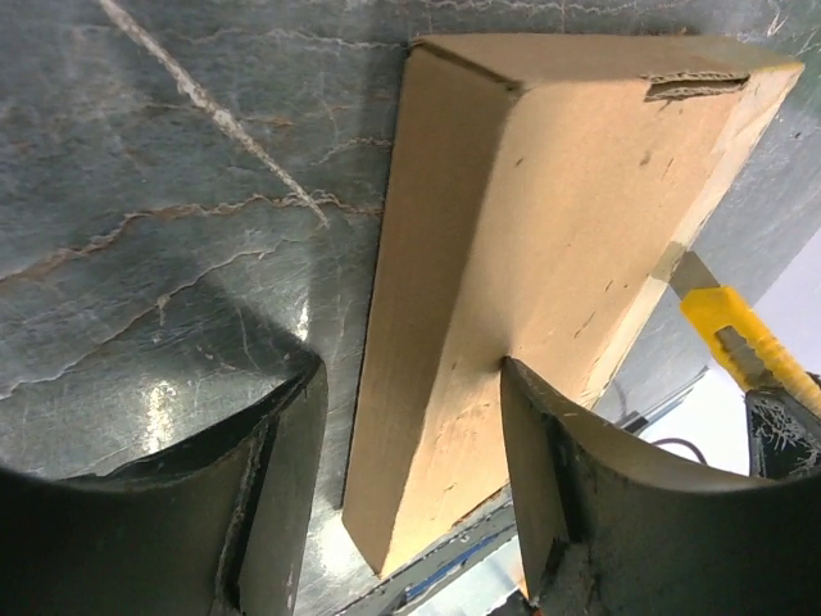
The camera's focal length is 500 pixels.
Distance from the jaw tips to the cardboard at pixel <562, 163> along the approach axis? 0.7 centimetres
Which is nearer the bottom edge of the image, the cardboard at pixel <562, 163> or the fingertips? the fingertips
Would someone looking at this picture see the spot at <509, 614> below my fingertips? yes
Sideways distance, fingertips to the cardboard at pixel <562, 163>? 3.2 centimetres right
